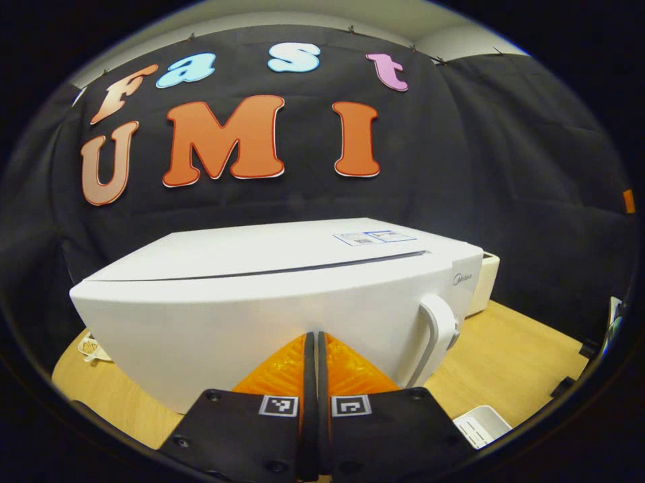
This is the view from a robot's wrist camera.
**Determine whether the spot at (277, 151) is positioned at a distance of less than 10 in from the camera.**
No.

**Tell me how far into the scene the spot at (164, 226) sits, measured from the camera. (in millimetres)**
524 mm.

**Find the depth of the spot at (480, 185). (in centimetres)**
76.1 cm.

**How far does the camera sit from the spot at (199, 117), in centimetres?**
47.0 cm.

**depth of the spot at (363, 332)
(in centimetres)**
14.9 cm.

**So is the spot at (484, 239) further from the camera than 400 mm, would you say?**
Yes.

